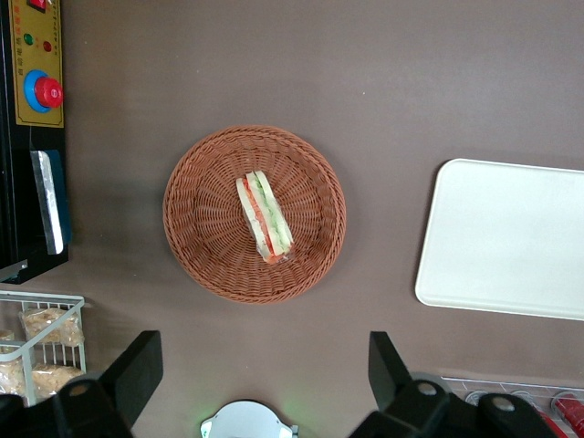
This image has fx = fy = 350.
[request] Estimate, in the real 3D scene, the distance from the tray at <506, 237> to pixel <16, 304>. Report lengths in cm. Digits only. It may not be in the frame, in which case answer "absent".
[reply] 91.0
[request] What is the depth value of pixel <166, 144> (cm)? Digits only.
[reply] 59.3
[request] Is a sandwich in the frame? Return a boolean.
[reply] true
[request] Point to any basket. It may not be in the frame, in which case answer "absent".
[reply] <196, 246>
